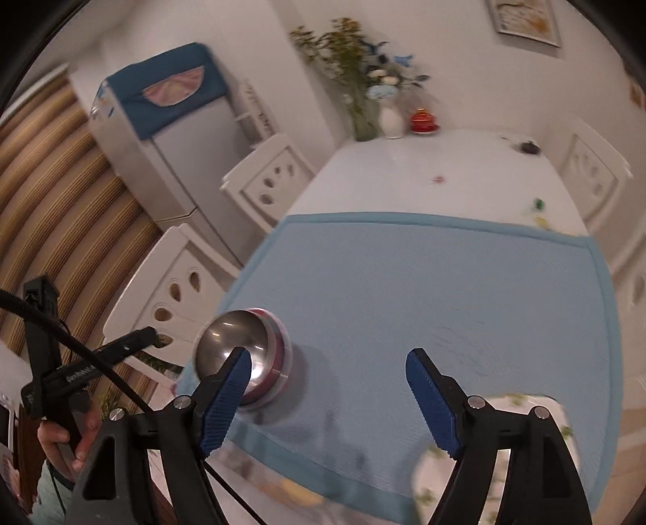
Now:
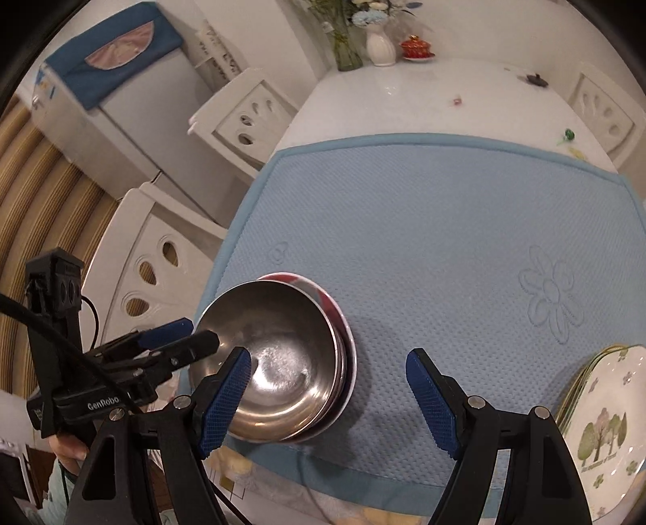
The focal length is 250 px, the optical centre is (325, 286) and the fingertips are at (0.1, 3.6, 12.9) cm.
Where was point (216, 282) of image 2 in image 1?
[224, 308]
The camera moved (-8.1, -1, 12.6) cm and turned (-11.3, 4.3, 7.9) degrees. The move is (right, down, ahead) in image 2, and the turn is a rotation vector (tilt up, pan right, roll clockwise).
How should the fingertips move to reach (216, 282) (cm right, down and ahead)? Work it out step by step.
Match in image 1: (224, 308)
Lens distortion: too large to triangulate
Depth by eye ≈ 34.0 cm
Right of the camera ≈ -15.9 cm
Down from the camera ≈ -0.7 cm
From the fingertips = (right, down, depth) - fingertips = (-15.9, -0.7, 34.0) - (0.1, 3.6, 12.9) = (-16.0, -4.3, 21.1) cm
If I closed now, would that point be between the fingertips? no
